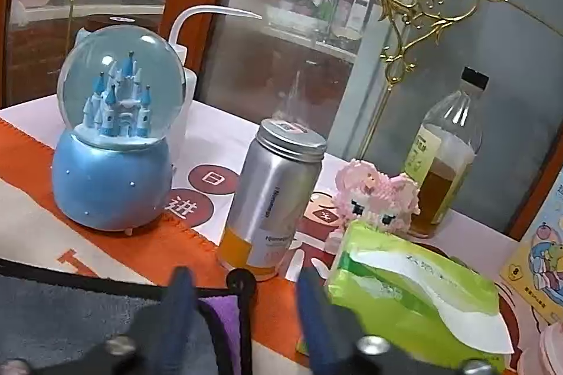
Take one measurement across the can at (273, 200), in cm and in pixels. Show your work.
Actual size ~ 5.0 cm
Edge pixels: (237, 187), (304, 211)
Apparent size = sqrt((304 - 237)**2 + (211 - 187)**2) = 71 px
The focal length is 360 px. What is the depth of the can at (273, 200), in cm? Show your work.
Distance from the camera = focal length * actual size / apparent size = 360 * 5.0 / 71 = 25.4 cm
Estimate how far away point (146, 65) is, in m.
0.246
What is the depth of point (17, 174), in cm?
30.1
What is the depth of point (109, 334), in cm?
18.7
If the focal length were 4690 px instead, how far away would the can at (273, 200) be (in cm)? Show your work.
Distance from the camera = focal length * actual size / apparent size = 4690 * 5.0 / 71 = 330.3 cm
